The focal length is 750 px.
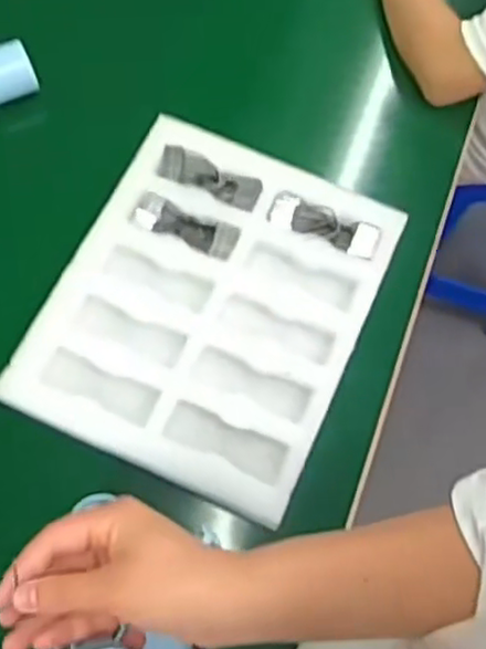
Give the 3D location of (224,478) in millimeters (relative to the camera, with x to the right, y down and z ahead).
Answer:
(-16, 133, 649)

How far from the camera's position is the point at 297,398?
2.253ft

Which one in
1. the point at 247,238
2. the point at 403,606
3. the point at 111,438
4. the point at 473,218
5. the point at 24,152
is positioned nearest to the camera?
the point at 403,606

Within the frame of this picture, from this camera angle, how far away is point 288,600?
14.99 inches

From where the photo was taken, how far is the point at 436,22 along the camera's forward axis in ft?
2.66

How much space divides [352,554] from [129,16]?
2.697 feet

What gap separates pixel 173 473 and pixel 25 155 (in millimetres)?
517

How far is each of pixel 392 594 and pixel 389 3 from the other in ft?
2.32

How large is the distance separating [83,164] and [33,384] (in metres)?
0.43

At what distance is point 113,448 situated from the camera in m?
0.65

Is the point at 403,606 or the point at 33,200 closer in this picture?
the point at 403,606

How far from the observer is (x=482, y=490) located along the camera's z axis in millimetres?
403

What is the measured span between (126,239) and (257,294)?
0.14 m

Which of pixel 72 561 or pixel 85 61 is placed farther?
pixel 85 61

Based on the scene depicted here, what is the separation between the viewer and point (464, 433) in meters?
1.64

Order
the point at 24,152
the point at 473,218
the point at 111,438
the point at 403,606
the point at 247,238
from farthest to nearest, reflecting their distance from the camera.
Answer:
1. the point at 473,218
2. the point at 24,152
3. the point at 247,238
4. the point at 111,438
5. the point at 403,606

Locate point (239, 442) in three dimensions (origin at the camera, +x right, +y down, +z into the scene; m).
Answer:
(-0.003, 0.106, 0.671)

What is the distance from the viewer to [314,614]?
0.38m

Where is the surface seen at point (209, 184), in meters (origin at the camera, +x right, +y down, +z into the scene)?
(-0.034, -0.143, 0.758)

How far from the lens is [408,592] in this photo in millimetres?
385

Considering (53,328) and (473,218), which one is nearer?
(53,328)

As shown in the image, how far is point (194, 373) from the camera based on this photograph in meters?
0.69

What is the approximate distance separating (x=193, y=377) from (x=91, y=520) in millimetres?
303
